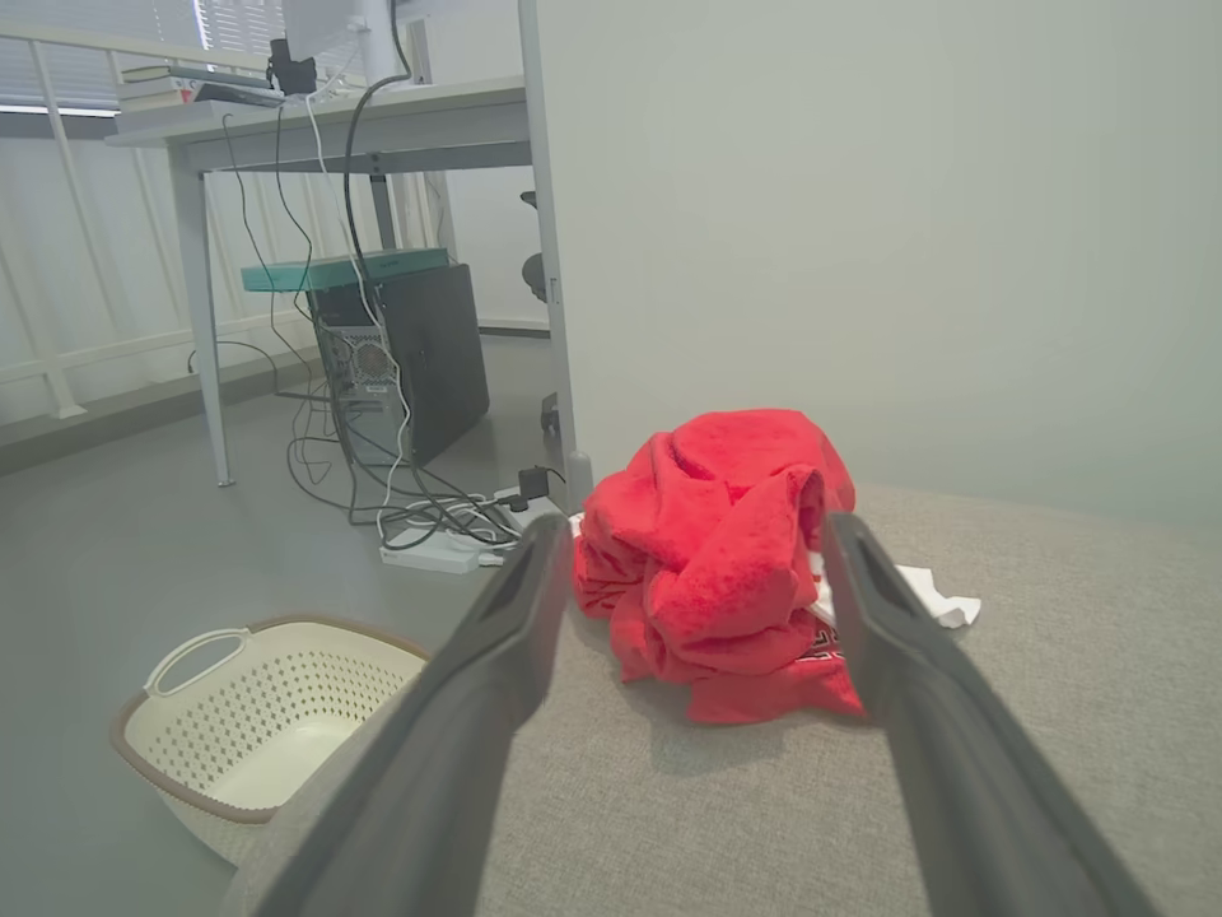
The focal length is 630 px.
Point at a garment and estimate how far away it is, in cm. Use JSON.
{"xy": [713, 561], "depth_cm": 24.9}
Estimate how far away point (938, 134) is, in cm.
66.4
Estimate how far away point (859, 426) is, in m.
0.809
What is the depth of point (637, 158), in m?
0.785
